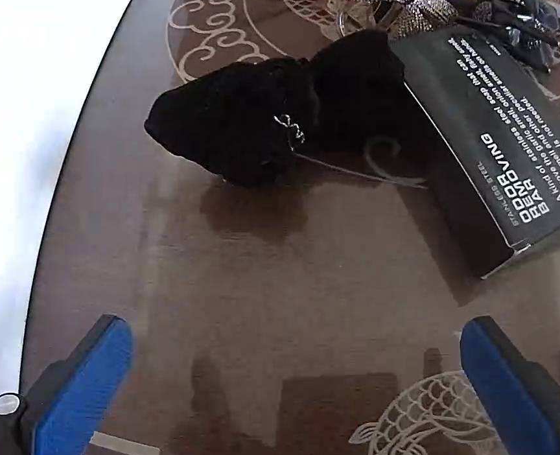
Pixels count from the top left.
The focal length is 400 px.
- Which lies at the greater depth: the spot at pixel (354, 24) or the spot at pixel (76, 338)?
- the spot at pixel (354, 24)
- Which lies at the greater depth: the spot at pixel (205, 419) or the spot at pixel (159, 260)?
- the spot at pixel (159, 260)
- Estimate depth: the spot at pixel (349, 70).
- 147mm
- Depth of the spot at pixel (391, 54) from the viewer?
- 143mm
